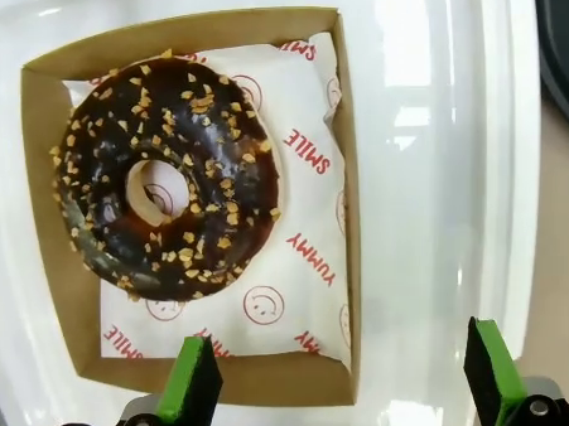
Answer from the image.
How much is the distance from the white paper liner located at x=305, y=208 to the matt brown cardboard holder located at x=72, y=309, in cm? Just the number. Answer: 11.5
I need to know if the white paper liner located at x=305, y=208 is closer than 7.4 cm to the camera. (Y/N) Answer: N
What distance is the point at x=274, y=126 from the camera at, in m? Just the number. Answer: 0.177
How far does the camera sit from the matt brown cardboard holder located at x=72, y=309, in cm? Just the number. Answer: 19.0
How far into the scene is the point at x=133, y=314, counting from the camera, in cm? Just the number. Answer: 20.4
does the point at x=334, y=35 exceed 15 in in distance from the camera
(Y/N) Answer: N
